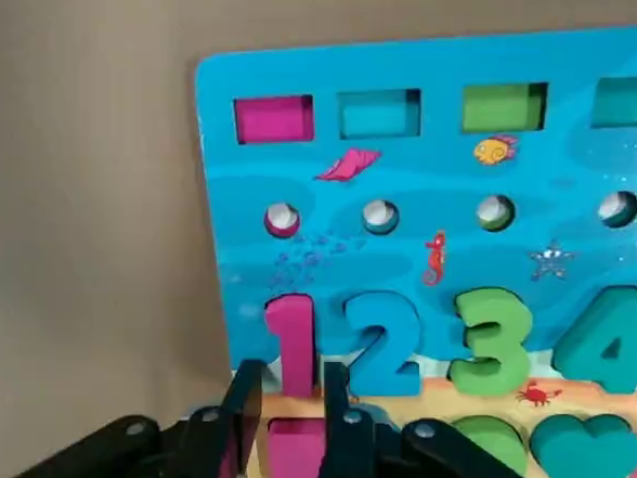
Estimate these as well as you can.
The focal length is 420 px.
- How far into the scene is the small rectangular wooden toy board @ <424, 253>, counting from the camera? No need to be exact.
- That's 14 centimeters.
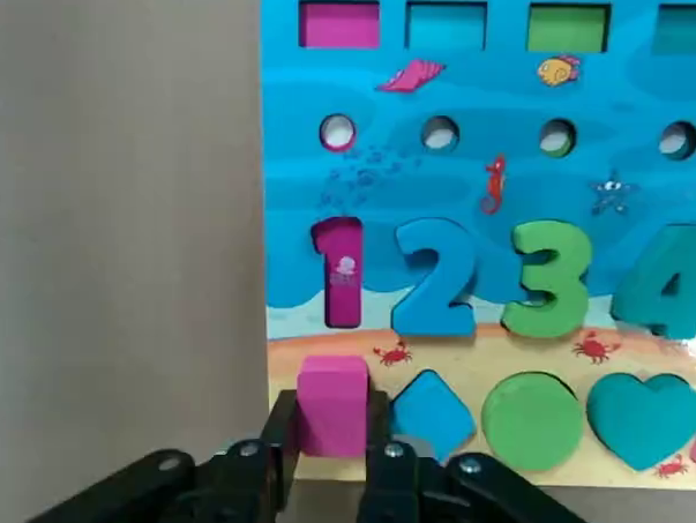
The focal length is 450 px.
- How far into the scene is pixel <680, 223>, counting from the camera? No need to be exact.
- That's 14 centimeters.
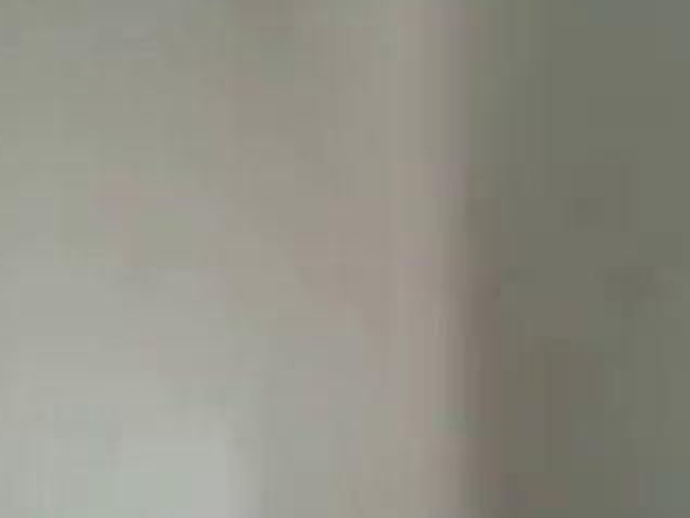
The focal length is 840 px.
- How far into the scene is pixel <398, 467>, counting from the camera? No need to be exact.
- That's 53 centimeters.
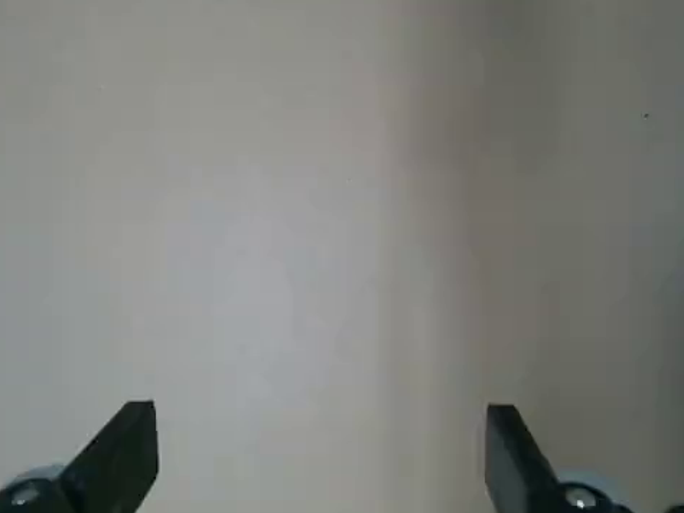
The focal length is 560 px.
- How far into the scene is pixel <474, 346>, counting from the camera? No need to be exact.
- That's 59 centimeters.
